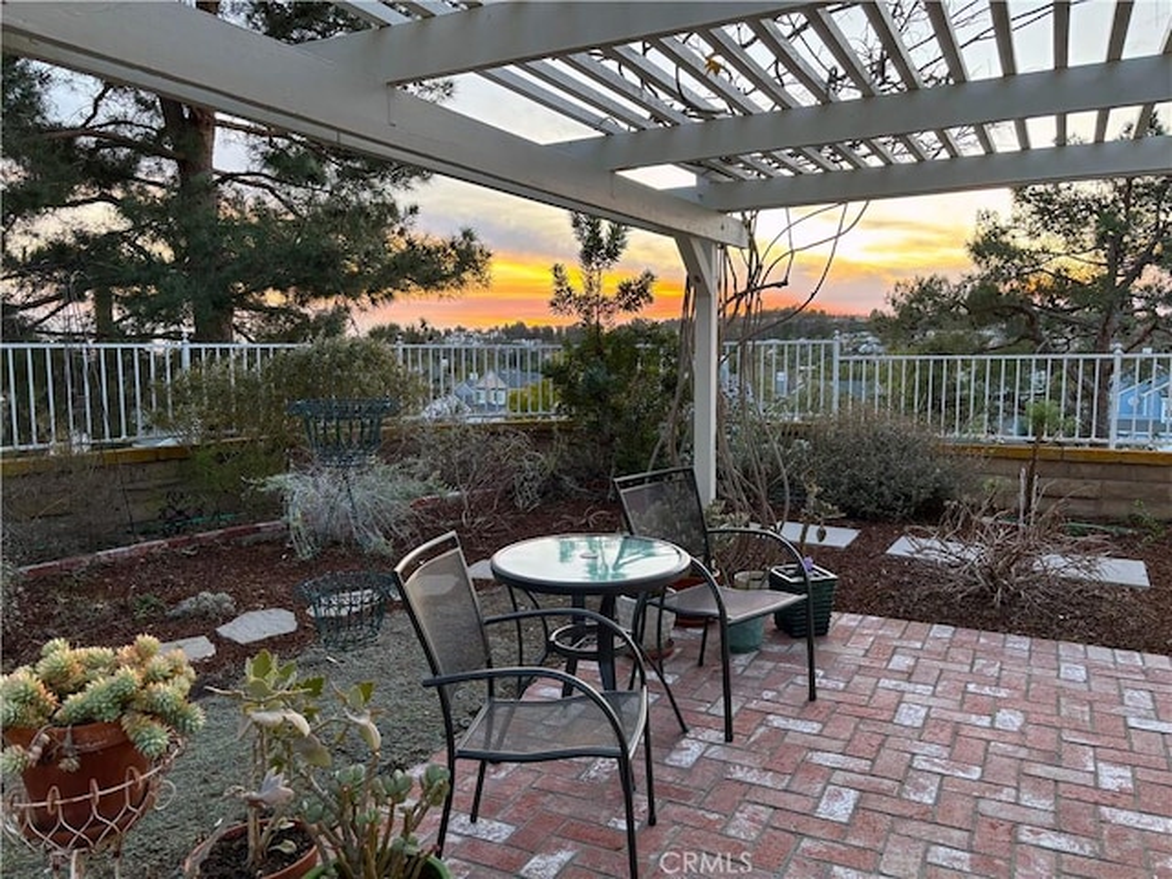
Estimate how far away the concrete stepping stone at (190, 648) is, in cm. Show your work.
Opposite edges: (165, 650), (212, 642)
True size ~ 21.6 cm
Apparent size = sqrt((212 - 165)**2 + (650 - 642)**2) = 48 px
Focal length ~ 790 px
Distance from the camera = focal length * true size / apparent size = 790 * 21.6 / 48 = 355.5 cm
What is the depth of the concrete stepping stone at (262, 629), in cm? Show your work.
Opposite edges: (217, 635), (296, 616)
True size ~ 40.0 cm
Apparent size = sqrt((296 - 217)**2 + (635 - 616)**2) = 81 px
Distance from the camera = focal length * true size / apparent size = 790 * 40.0 / 81 = 390.1 cm
